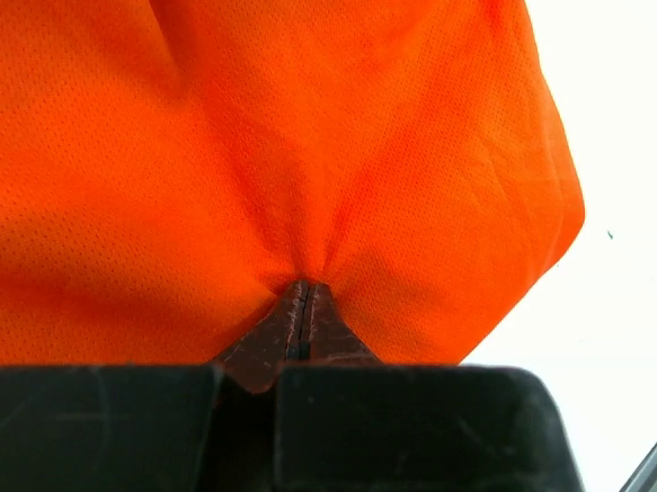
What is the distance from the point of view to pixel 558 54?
0.840 feet

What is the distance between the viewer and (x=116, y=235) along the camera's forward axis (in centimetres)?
11.6

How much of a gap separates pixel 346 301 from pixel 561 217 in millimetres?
98

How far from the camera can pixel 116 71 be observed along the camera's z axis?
11.7 centimetres

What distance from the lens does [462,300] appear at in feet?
0.533

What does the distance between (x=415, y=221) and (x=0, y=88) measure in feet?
0.401

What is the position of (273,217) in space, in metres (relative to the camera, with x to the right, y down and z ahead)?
(-0.017, -0.009, 0.140)

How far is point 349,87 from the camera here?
0.148 m

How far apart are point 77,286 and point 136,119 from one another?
0.155 ft

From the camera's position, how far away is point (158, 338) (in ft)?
0.412

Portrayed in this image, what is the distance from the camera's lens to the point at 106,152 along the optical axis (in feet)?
0.381

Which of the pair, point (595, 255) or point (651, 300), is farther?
point (651, 300)

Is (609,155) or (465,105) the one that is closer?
(465,105)

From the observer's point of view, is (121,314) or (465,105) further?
(465,105)

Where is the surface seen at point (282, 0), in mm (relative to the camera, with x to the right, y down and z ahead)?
(-14, -74, 132)

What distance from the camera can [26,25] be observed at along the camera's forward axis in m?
0.105

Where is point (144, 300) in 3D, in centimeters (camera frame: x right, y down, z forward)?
(-5.0, 1.5, 12.1)

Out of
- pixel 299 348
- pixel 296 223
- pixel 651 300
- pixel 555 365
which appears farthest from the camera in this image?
pixel 651 300

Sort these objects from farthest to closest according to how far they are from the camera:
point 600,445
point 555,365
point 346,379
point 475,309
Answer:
point 600,445 → point 555,365 → point 475,309 → point 346,379

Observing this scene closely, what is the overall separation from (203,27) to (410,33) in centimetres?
7.2

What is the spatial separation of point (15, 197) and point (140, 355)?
5.2 centimetres

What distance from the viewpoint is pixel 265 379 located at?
0.071m

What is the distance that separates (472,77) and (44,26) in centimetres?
13.4
